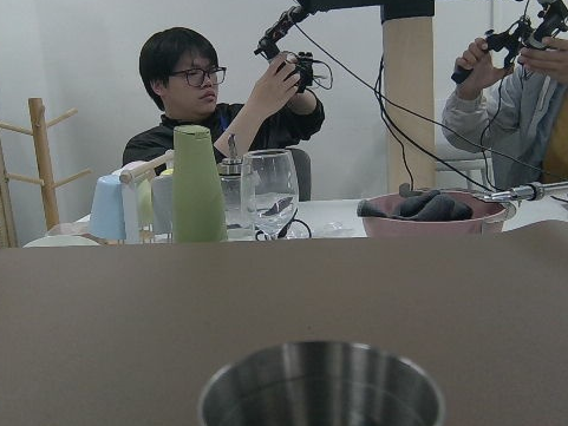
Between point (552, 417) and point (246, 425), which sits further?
point (552, 417)

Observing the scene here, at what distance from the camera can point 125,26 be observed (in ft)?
7.877

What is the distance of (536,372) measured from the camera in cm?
33.9

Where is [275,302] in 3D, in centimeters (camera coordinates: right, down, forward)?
(-0.7, 7.5, 46.0)

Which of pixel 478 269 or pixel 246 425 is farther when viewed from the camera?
pixel 478 269

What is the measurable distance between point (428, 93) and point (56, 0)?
193.4 cm

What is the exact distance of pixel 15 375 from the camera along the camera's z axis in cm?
36.2

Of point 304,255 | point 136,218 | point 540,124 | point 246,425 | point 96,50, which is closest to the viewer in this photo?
point 246,425

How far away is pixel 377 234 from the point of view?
73.8 cm

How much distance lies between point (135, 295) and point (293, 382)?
1.280 feet

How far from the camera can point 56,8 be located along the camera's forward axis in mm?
2394

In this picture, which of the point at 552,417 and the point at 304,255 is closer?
the point at 552,417

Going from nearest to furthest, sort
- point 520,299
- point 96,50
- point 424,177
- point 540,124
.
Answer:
1. point 520,299
2. point 424,177
3. point 540,124
4. point 96,50

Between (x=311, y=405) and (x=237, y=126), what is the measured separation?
120.8cm

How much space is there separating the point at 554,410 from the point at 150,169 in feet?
2.194

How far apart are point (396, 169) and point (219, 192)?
1.971 ft

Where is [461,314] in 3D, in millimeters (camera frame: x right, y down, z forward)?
(132, 76, 422)

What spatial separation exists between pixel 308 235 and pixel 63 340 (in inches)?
24.59

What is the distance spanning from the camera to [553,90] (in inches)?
55.95

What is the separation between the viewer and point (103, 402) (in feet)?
1.069

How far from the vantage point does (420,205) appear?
30.74 inches

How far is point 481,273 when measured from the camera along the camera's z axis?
0.501m

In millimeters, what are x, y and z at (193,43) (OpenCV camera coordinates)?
(-227, -425, 1349)
